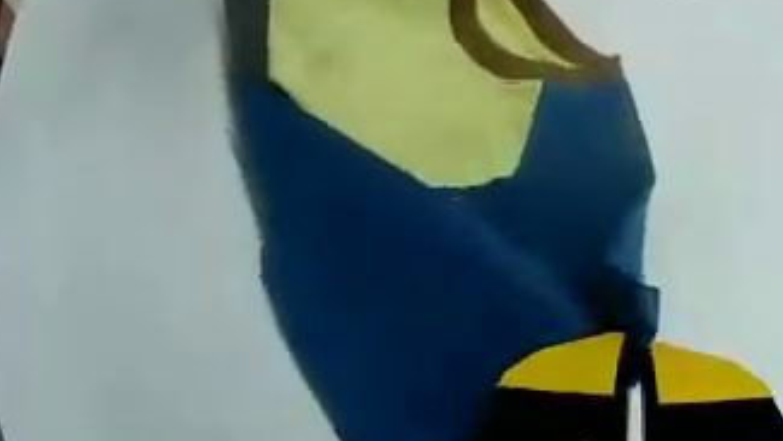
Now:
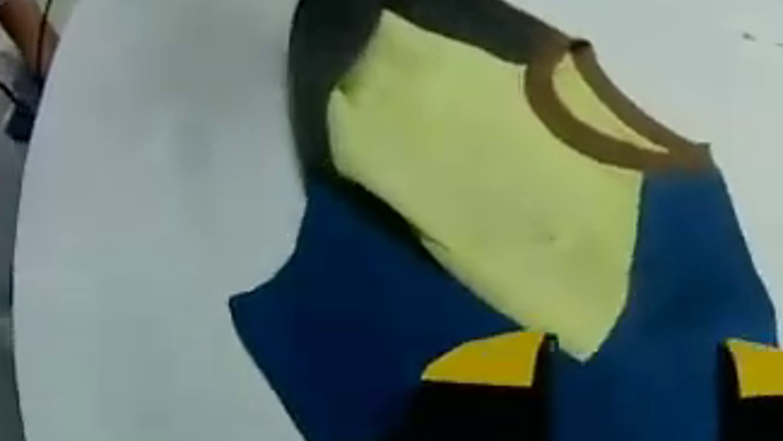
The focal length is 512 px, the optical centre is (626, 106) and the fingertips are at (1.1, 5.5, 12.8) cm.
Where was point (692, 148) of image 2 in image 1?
[601, 60]
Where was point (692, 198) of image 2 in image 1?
[594, 106]
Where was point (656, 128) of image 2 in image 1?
[565, 38]
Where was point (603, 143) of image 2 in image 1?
[512, 60]
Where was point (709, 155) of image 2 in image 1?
[619, 67]
